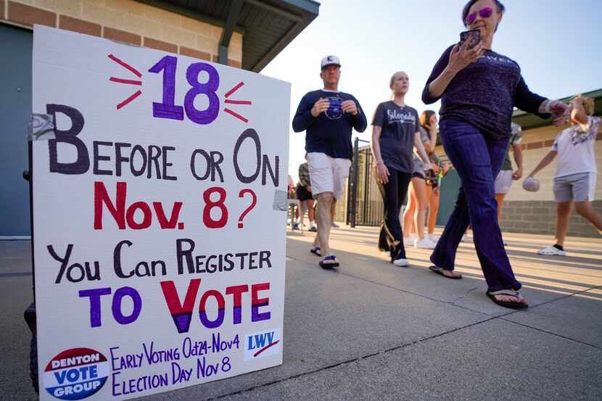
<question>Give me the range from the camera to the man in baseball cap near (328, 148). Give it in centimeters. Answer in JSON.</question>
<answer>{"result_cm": 297.2}</answer>
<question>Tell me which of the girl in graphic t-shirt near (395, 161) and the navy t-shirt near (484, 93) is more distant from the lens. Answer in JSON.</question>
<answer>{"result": "girl in graphic t-shirt"}</answer>
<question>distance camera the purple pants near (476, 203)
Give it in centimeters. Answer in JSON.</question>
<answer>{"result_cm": 218.8}</answer>
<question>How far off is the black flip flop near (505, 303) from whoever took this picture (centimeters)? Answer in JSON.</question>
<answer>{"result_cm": 200.7}</answer>
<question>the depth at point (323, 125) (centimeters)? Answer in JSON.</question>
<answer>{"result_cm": 296.9}</answer>
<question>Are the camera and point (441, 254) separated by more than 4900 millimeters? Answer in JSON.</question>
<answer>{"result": false}</answer>
